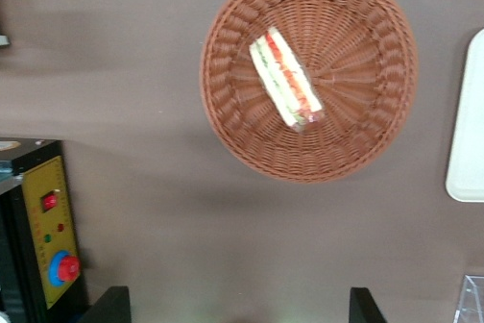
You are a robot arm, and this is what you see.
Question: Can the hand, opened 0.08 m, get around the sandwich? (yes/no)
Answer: yes

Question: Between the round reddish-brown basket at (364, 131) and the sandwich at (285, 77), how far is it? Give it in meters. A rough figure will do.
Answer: 0.16 m

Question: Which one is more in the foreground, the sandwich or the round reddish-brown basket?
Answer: the sandwich

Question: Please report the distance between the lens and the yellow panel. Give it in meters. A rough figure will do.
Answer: 0.57 m

